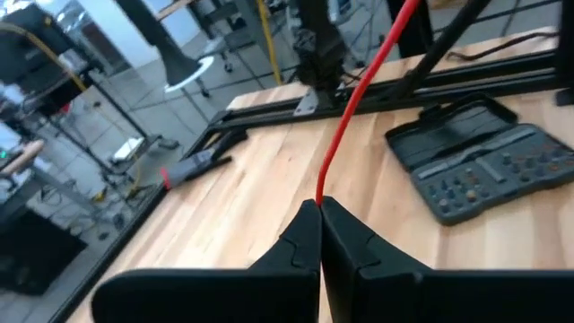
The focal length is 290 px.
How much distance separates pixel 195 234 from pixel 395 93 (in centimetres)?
43.8

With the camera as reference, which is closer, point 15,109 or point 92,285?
point 92,285

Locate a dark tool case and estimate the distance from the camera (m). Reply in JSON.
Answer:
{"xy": [466, 157], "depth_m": 0.361}

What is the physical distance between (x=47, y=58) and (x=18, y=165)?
92.3 cm

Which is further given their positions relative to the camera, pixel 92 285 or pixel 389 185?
pixel 92 285

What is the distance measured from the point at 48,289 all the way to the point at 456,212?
2815mm

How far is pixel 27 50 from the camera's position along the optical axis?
220.4cm

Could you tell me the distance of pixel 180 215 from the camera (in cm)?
59.9

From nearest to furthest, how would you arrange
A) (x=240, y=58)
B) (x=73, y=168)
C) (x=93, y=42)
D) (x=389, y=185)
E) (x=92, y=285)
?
(x=389, y=185) < (x=92, y=285) < (x=73, y=168) < (x=240, y=58) < (x=93, y=42)

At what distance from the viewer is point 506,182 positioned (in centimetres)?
32.0

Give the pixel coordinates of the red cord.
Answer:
(352, 101)

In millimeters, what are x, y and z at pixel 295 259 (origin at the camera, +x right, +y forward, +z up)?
(1, 62, -20)

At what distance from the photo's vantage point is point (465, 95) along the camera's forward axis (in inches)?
17.87

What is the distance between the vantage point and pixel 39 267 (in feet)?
6.938

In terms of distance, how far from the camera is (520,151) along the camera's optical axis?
33.7 cm

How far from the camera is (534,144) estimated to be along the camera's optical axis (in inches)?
13.20

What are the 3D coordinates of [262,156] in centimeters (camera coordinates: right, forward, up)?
(-5.7, 61.8, 1.7)

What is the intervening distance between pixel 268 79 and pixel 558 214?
9.966 feet

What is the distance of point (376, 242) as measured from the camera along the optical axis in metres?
0.071
